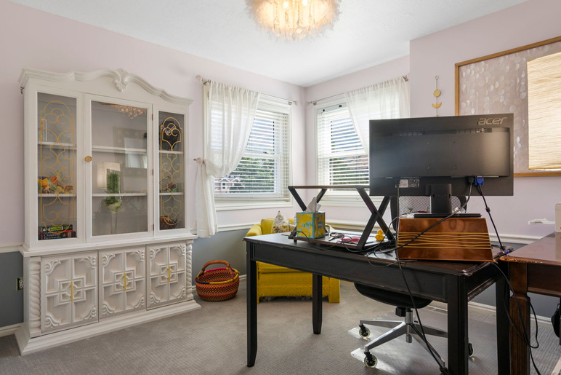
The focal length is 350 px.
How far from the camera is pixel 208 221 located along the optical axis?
11.9ft

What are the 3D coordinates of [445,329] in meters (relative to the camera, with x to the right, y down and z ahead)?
(1.25, 1.07, 2.60)

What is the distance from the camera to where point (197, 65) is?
377 centimetres

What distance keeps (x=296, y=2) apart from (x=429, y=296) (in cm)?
170

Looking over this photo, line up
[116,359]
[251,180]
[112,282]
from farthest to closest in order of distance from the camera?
[251,180]
[112,282]
[116,359]

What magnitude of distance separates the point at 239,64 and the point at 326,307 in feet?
9.07

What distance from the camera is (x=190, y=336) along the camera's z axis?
2.59 m

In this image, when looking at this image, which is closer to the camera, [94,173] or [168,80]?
[94,173]

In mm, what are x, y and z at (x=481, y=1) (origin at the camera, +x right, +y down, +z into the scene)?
(1570, -1443, 2769)

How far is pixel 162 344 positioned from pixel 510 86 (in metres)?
3.32

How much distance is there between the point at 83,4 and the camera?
2.76 m

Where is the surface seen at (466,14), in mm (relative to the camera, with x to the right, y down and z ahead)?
(1555, -1437, 2965)

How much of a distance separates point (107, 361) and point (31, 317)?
68cm

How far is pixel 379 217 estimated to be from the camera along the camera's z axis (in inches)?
62.1

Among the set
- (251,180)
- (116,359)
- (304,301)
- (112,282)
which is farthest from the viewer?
(251,180)

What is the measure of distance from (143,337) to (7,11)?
2677 millimetres

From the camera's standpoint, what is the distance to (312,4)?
80.8 inches

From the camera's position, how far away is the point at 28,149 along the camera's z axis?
2.48 meters

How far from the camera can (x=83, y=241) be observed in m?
2.69

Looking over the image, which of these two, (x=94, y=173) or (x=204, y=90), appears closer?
(x=94, y=173)

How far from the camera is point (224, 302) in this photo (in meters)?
3.33

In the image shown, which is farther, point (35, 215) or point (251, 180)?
point (251, 180)

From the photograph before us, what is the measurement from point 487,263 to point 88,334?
268 cm
